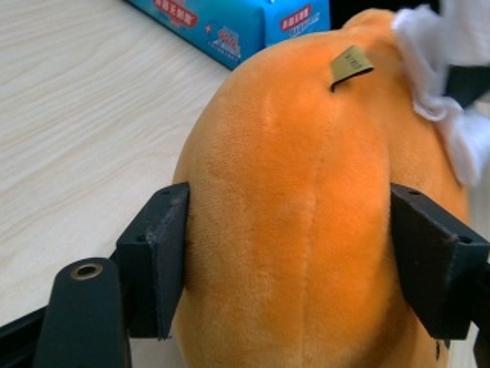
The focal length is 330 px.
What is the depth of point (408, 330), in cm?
7.9
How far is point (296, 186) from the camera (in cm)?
7.8
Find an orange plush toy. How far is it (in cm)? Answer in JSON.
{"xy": [302, 147], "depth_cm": 8.1}
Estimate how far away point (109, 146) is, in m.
0.205
